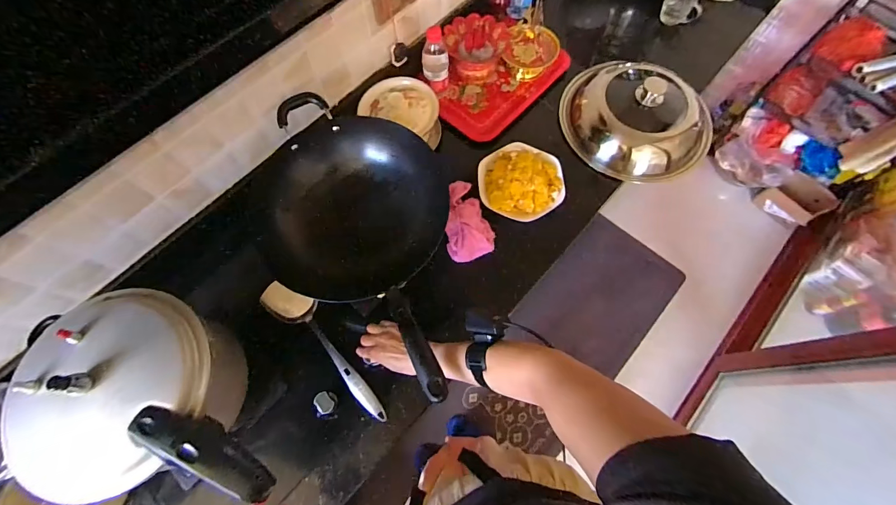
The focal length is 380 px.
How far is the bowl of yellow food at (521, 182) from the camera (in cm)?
86.3
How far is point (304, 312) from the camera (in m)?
0.714
